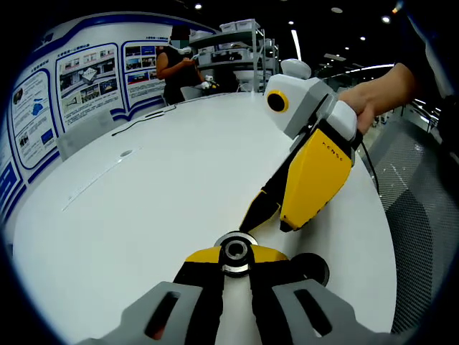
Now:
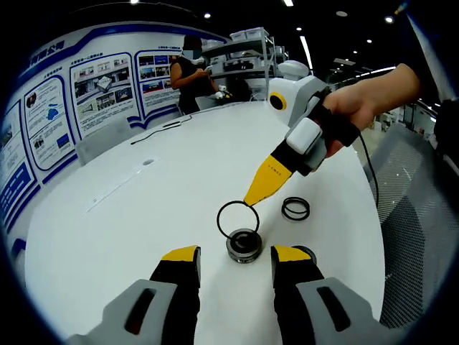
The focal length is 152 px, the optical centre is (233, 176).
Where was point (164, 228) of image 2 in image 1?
[139, 232]
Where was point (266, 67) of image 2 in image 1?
[255, 59]
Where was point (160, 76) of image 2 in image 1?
[146, 67]
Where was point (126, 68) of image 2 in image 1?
[112, 59]
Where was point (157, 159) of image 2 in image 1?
[136, 150]
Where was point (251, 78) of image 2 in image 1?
[239, 70]
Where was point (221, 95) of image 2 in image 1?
[208, 85]
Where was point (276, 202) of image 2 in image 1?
hidden
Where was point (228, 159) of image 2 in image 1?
[214, 149]
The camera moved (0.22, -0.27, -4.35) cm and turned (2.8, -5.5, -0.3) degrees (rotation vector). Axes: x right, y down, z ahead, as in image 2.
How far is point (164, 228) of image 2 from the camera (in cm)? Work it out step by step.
In image 1: (139, 232)
Lens distortion: too large to triangulate
Depth by eye ≈ 20.9 cm
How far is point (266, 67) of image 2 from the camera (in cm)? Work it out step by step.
In image 1: (255, 59)
Lens distortion: too large to triangulate
Depth by eye ≈ 177.1 cm
